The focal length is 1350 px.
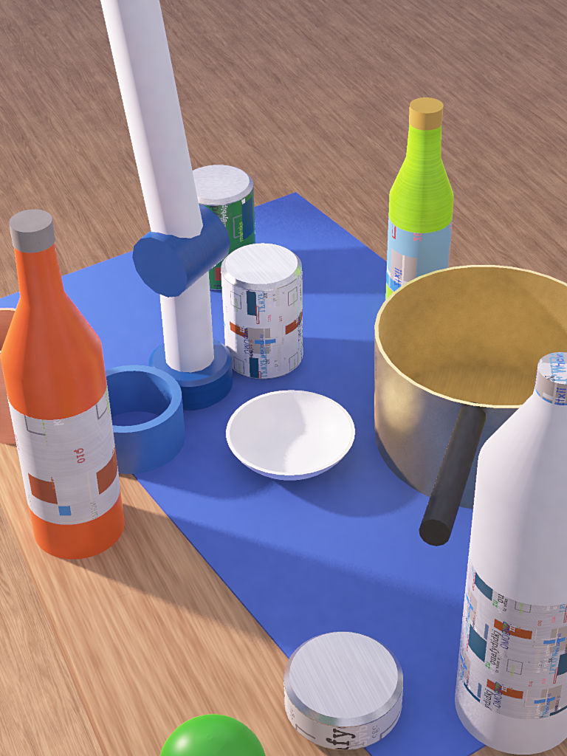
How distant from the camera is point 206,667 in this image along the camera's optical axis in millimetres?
1017

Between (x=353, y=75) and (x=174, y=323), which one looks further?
(x=353, y=75)

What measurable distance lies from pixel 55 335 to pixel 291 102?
255.4 cm

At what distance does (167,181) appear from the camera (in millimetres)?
1114

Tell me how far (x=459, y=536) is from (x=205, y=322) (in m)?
0.295

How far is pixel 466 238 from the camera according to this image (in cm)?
293.9

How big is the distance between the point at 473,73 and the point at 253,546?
8.746 feet

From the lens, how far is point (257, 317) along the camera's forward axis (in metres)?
1.227

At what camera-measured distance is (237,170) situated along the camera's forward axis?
136.4cm

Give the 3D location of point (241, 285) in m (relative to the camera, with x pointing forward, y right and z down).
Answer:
(1.212, -0.037, -0.083)

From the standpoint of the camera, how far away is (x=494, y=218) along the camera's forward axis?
2.997m

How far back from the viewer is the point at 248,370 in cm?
127.0

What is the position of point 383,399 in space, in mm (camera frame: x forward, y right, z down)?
(1145, 85, 18)

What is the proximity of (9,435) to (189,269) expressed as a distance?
0.228 metres

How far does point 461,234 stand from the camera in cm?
295.1

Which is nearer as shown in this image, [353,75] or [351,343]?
[351,343]

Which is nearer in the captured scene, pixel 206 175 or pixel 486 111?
pixel 206 175
